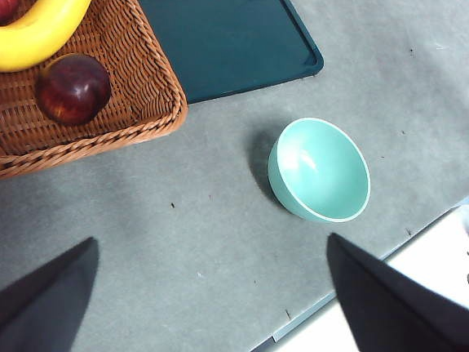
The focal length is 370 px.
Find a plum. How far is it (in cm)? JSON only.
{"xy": [73, 88], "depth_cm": 31.2}
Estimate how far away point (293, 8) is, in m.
0.576
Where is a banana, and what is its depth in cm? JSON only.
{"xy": [33, 21], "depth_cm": 33.6}
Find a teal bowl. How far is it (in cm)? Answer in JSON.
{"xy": [319, 169], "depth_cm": 45.7}
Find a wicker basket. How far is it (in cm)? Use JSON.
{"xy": [147, 65], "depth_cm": 37.2}
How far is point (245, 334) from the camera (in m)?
0.350
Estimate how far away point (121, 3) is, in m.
0.384
